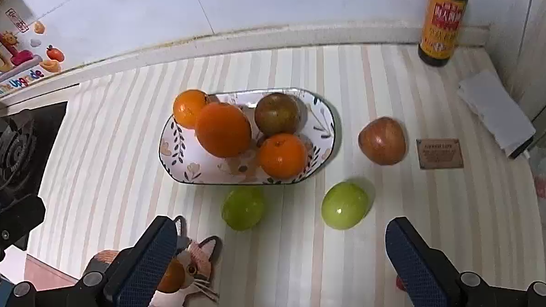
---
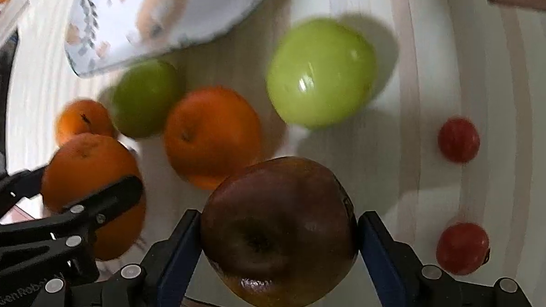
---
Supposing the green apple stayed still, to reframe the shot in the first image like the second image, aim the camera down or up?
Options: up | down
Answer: down
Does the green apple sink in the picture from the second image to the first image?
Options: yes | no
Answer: yes
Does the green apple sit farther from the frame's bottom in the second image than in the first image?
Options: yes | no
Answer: yes
